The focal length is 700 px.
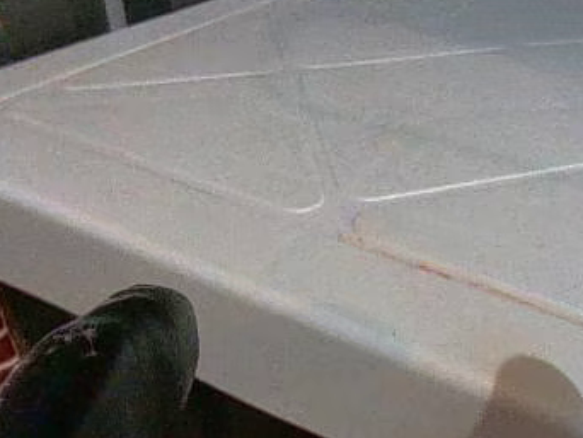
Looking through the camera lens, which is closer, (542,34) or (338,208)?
(338,208)

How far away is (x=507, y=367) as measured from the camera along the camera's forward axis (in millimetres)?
143

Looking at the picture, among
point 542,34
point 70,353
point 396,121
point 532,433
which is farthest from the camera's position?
point 542,34

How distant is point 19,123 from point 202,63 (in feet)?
0.271

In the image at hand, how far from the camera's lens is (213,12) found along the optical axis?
37.0cm

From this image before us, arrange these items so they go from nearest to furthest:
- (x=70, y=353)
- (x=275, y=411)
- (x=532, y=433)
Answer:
(x=70, y=353) < (x=532, y=433) < (x=275, y=411)

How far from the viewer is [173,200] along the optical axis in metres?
0.205

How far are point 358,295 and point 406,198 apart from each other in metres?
0.050

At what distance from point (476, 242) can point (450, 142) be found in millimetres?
63

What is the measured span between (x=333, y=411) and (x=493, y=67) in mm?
192

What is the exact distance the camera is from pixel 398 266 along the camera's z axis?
0.174m

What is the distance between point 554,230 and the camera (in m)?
0.187

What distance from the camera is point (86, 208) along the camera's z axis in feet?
0.665

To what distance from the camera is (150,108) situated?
0.864ft

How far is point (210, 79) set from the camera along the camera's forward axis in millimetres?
288

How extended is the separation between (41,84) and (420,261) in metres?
0.174

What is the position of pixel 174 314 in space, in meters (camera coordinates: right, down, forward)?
(-0.016, 0.013, 0.096)

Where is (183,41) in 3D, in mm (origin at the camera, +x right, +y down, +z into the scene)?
(-47, -78, 328)

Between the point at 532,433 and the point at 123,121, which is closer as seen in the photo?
the point at 532,433

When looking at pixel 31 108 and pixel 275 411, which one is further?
pixel 31 108

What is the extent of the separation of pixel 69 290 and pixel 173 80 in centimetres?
10.6

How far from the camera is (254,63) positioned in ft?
1.001

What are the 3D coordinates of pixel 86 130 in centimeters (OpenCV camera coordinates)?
(-6.8, -2.9, 24.7)
